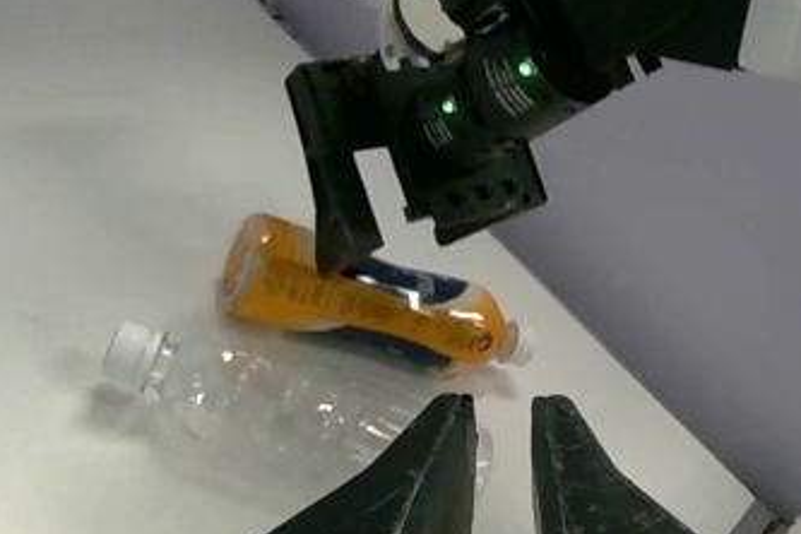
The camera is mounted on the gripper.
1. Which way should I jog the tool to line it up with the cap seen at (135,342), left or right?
Left.
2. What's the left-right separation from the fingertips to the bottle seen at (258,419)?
Left: 5.8 inches.
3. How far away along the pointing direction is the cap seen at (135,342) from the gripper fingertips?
7.7 inches.
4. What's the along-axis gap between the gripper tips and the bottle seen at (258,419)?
7.9 inches.
